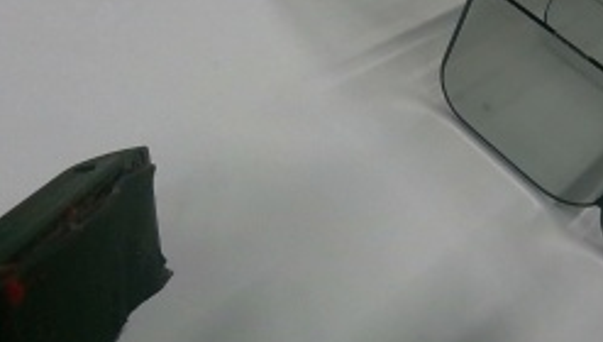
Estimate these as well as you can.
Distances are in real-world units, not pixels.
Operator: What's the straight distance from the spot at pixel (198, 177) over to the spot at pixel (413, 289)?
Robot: 6.1 centimeters
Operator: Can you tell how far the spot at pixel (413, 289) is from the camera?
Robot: 12.8 centimeters
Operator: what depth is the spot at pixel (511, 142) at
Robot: 14.9 centimeters
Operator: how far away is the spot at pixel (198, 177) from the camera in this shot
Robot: 13.9 centimeters
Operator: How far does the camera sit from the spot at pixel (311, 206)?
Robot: 13.8 centimeters
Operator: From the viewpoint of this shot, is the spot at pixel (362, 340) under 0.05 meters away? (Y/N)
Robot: N
